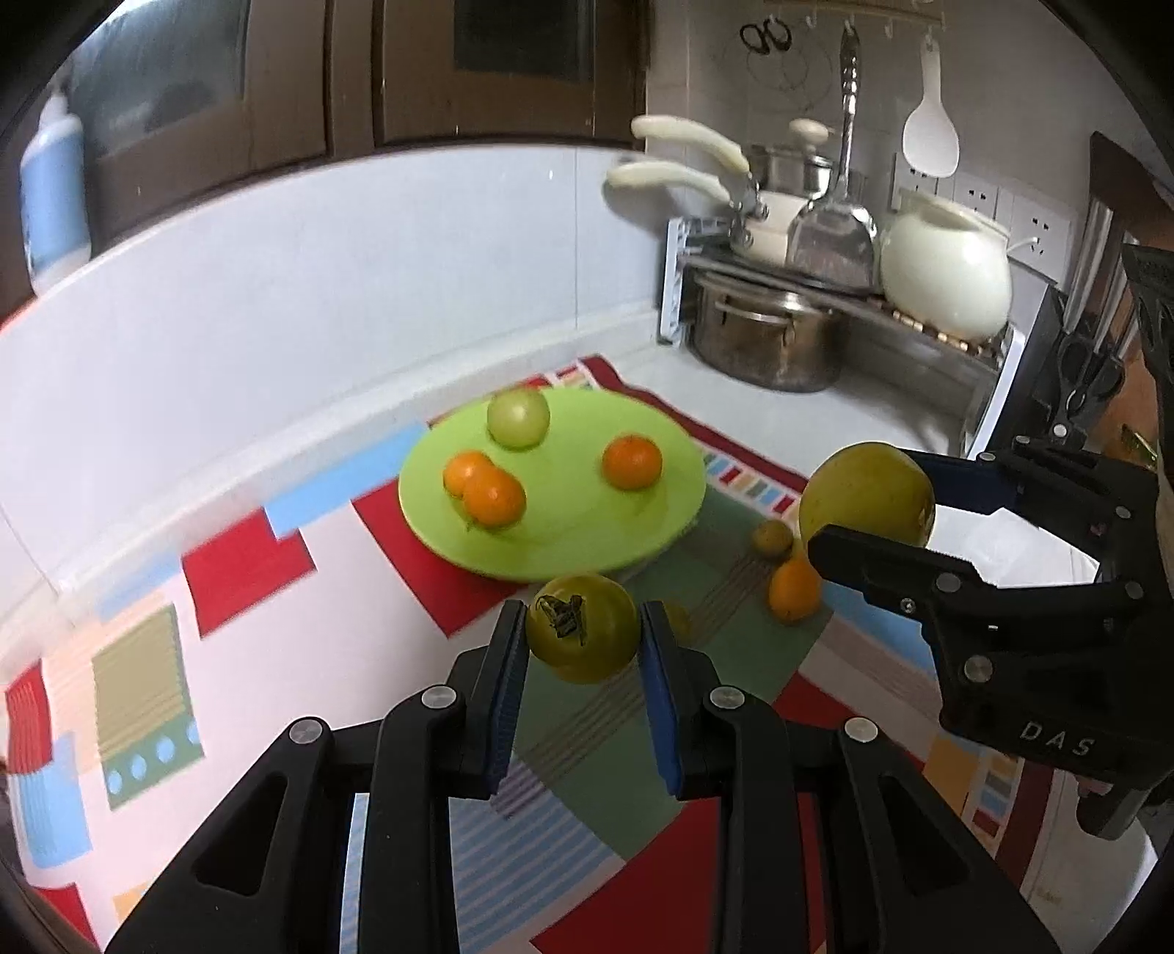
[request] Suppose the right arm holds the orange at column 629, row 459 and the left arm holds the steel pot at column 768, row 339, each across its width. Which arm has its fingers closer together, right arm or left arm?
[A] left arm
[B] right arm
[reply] [B]
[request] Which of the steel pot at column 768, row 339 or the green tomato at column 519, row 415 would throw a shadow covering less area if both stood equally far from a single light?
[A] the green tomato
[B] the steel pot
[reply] [A]
